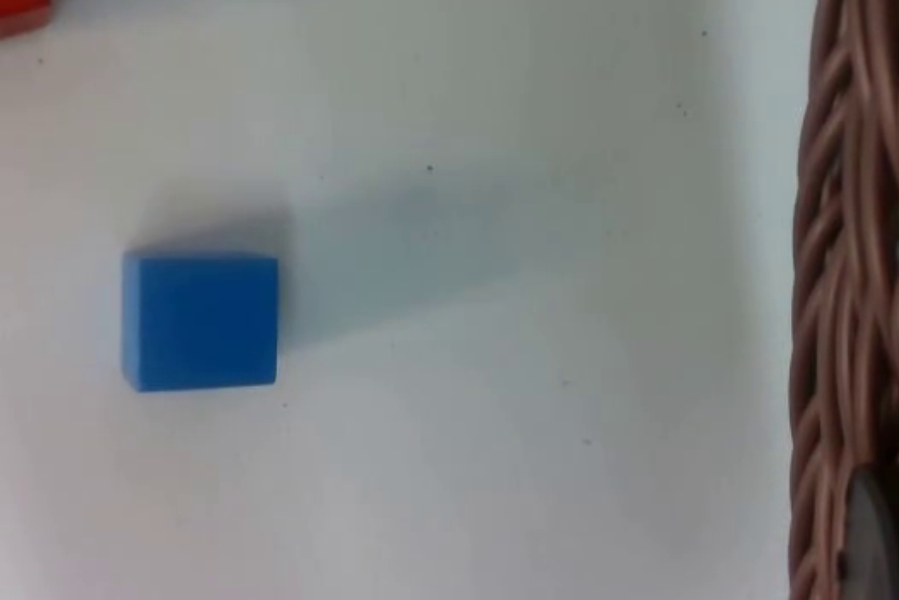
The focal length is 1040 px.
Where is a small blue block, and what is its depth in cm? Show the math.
Position in the image: (199, 311)
Edges: (123, 321), (277, 321)
Size in the image = 277 − 123 = 154 px
Physical size ≈ 3.2 cm
Distance from the camera = focal length × physical size ÷ size in the image = 1040 × 3.2 ÷ 154 = 21.6 cm
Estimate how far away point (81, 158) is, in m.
0.239
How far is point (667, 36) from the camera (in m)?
0.312
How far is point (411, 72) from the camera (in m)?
0.276
